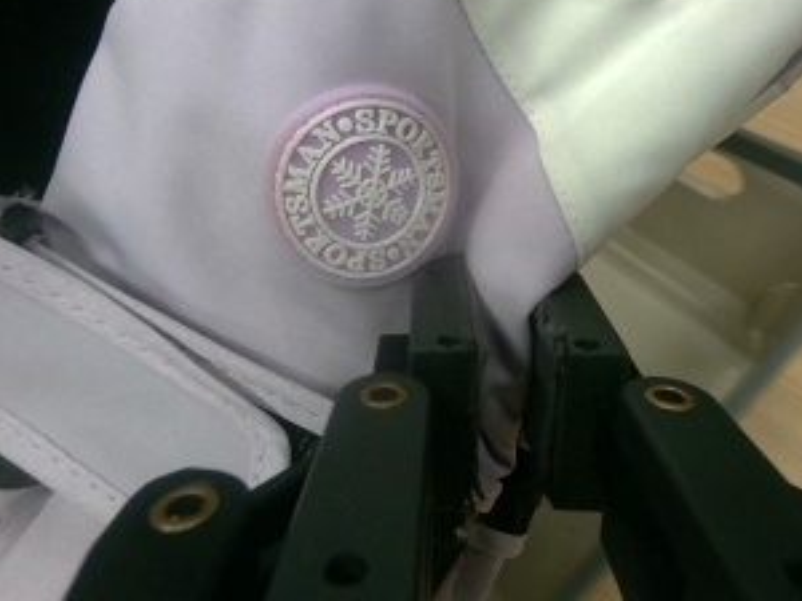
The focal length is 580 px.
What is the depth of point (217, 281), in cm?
9.6
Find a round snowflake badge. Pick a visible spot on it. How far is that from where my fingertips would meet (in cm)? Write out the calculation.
Where the fingertips would meet: pixel (480, 313), depth: about 11.2 cm
Round snowflake badge: pixel (364, 185), depth: about 9.2 cm
Forward = object depth - fingertip depth = 9.2 - 11.2 = -2.0 cm
Right of the fingertips: about -2.0 cm
Down from the fingertips: about -2.1 cm
Total distance = sqrt(forward^2 + right^2 + down^2) = sqrt((-2.0)^2 + (-2.0)^2 + (-2.1)^2) = 3.5 cm
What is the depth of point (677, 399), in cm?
7.3
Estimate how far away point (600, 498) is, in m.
0.08
